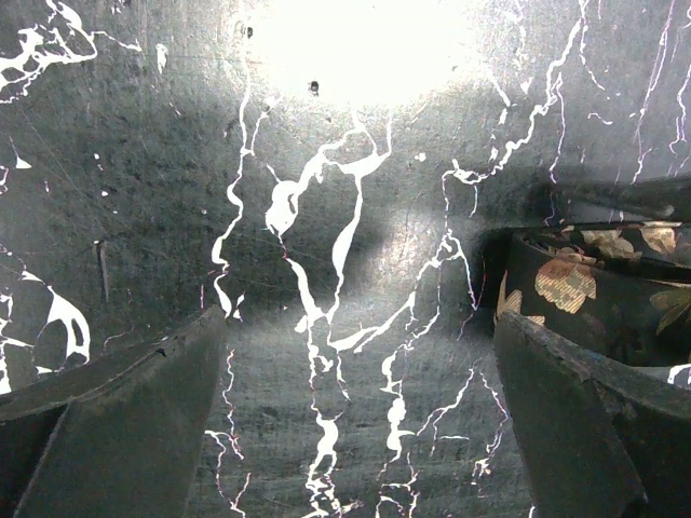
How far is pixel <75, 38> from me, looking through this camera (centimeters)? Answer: Approx. 14.7 cm
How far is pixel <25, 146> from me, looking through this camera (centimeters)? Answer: Approx. 15.3 cm
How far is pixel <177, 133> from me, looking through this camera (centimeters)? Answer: Approx. 16.2 cm
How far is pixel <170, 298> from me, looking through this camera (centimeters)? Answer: Approx. 17.8 cm
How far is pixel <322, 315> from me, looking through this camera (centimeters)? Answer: Approx. 19.5 cm
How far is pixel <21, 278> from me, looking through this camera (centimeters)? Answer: Approx. 16.5 cm
